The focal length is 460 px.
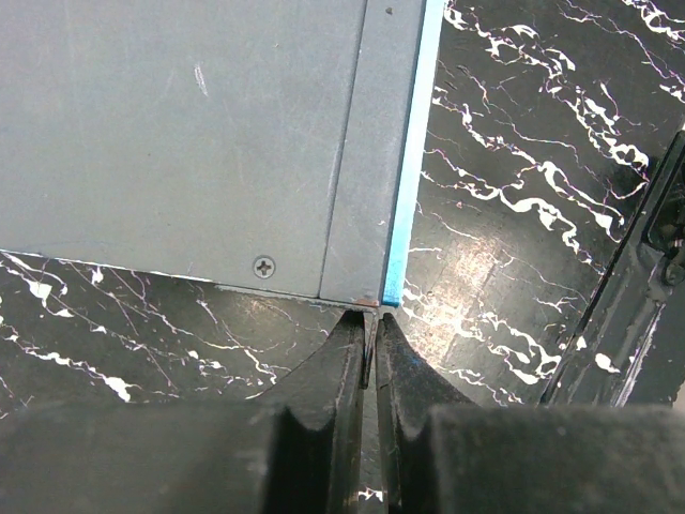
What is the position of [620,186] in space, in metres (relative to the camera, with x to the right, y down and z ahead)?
(0.288, -0.073, 0.457)

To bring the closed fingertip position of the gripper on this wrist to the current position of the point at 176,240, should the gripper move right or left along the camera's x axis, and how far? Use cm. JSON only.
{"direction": "left", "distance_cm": 4.9}

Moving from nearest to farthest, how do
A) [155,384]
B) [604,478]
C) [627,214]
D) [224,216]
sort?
[604,478], [224,216], [155,384], [627,214]

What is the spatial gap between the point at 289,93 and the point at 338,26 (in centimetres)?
2.2

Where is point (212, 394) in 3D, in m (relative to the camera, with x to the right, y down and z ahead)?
(-0.115, 0.122, 0.419)

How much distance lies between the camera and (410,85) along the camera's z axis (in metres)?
0.12

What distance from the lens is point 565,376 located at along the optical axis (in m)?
0.44

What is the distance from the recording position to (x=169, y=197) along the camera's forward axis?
0.12 meters

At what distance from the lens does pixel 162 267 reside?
11.6 cm

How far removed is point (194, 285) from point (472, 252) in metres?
0.26

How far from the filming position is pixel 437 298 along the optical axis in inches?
17.21

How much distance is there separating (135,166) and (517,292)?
39.7 centimetres

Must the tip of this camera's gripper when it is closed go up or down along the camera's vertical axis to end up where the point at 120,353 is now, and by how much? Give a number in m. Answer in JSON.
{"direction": "down", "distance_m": 0.066}

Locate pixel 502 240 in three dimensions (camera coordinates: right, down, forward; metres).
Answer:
(0.158, -0.016, 0.446)

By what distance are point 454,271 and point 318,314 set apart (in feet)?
0.45

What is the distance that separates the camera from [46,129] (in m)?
0.12

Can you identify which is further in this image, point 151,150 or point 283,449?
point 151,150

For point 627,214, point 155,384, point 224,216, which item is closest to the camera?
point 224,216

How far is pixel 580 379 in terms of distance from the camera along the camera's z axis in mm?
437

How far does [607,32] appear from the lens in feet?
1.55

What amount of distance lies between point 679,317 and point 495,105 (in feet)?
0.95

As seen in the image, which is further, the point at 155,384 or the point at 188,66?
the point at 155,384

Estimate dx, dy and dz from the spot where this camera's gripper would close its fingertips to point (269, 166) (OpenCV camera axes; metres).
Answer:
(-0.027, -0.042, -0.032)

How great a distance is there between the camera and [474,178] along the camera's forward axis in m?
0.45

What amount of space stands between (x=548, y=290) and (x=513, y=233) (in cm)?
6.6

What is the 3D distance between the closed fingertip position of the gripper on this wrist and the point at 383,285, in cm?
3.8

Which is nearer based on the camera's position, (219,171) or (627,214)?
(219,171)
